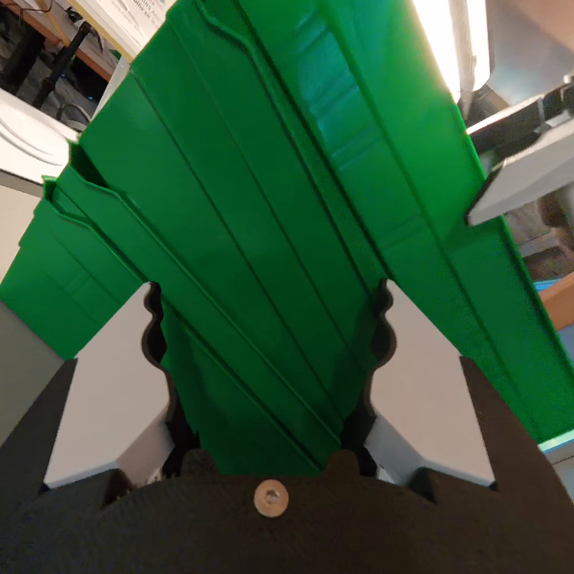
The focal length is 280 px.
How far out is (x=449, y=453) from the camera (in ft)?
0.199

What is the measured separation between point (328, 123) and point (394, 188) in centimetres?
4.0

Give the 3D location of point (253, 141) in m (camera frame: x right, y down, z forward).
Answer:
(-0.016, -0.065, 0.132)

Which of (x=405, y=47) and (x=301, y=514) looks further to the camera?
(x=405, y=47)

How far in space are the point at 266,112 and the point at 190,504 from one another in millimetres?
139

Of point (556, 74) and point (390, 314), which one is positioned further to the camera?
point (556, 74)

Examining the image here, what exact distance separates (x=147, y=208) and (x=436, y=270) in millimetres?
150

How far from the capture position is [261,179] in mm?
137

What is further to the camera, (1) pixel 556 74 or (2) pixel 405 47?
(1) pixel 556 74

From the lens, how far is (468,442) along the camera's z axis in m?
0.063

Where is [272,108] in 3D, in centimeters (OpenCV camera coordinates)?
(-0.7, -7.6, 12.7)

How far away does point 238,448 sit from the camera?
7.08 inches

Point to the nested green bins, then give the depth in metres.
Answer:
(224, 224), 0.146 metres

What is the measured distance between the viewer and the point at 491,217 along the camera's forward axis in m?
0.125

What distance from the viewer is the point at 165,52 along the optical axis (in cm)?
12.6

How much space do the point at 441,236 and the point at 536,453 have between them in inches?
3.80

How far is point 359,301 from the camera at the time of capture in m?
0.151

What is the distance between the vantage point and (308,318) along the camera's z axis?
0.157 metres
